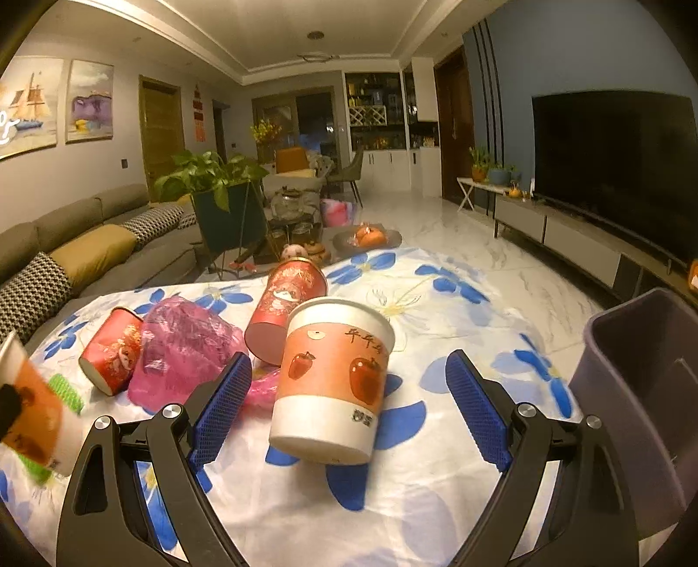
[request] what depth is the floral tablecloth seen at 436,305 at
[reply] around 24.7 cm
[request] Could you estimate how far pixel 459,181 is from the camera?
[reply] around 277.4 cm
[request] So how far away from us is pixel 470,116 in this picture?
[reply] around 268.2 cm
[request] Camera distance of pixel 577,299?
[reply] around 112.2 cm
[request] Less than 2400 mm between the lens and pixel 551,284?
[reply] yes
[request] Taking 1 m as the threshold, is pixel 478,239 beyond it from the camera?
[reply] yes
